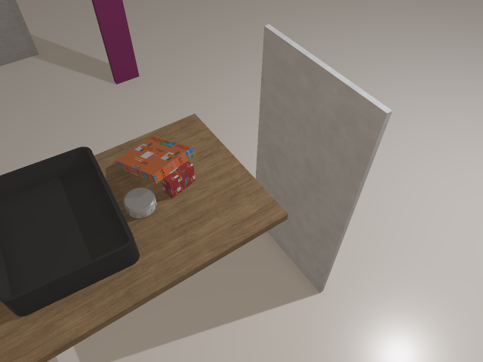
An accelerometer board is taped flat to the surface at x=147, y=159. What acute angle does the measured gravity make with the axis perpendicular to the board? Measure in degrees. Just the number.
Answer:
22
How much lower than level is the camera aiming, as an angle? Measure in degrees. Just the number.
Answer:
50
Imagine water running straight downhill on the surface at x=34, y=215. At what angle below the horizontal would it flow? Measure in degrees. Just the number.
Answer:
0
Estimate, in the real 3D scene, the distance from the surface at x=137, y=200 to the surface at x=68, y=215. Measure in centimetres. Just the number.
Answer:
19.1
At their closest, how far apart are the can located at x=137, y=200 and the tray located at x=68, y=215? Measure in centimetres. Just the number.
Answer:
1.5
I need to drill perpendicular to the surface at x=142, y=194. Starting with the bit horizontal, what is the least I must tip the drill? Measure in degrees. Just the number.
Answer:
90
